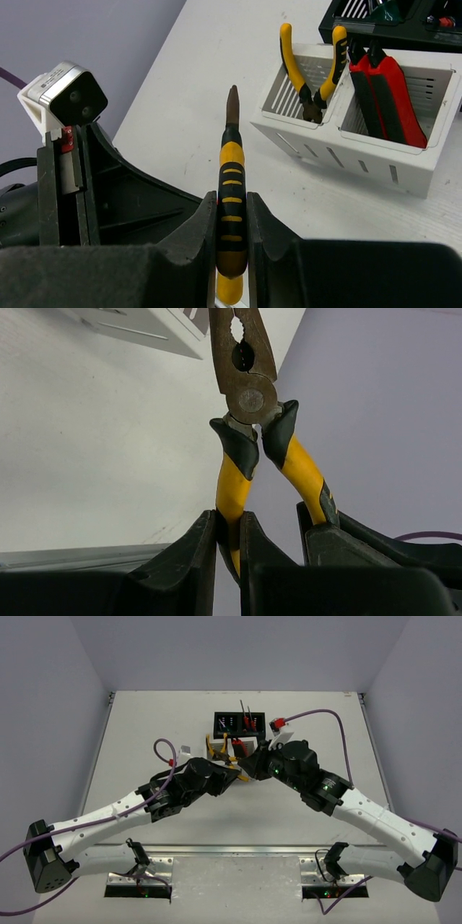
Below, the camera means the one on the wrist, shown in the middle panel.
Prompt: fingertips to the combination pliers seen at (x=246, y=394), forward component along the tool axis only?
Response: 1.5 cm

